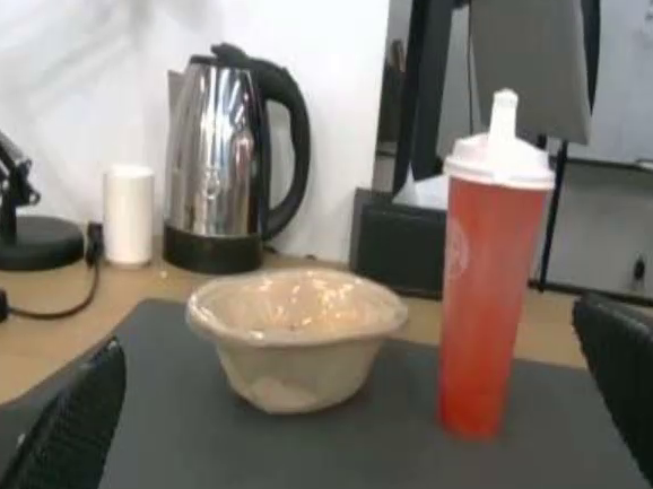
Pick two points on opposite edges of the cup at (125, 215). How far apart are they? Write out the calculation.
Actual size ≈ 6.2 cm
Edge pixels: (104, 215), (153, 215)
Size in pixels = 153 - 104 = 49 px
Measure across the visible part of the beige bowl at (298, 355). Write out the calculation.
Actual size ≈ 13.6 cm
Edge pixels: (295, 270), (301, 412)
Size in pixels = √((301 - 295)² + (412 - 270)²) = 142 px
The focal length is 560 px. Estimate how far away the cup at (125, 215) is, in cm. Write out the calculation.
Distance = focal length × actual size / size in pixels = 560 × 6.2 / 49 = 70.9 cm
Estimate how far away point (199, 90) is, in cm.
74.6
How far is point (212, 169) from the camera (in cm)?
75.6
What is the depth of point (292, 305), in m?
0.558
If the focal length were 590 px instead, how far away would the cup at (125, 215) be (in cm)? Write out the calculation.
Distance = focal length × actual size / size in pixels = 590 × 6.2 / 49 = 74.7 cm
